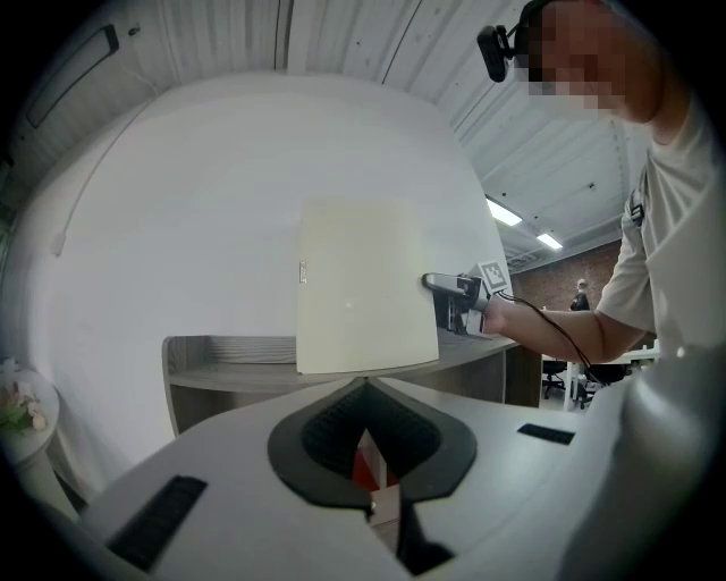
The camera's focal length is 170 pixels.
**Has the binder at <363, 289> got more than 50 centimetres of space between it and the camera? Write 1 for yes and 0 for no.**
0

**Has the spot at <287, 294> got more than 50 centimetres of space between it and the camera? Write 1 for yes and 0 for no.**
0

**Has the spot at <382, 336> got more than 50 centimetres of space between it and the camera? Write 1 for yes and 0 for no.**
0

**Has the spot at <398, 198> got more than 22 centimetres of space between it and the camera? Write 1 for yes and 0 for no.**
1

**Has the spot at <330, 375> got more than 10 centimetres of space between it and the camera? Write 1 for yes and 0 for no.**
1

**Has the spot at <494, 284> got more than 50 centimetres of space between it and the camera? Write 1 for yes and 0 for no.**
0

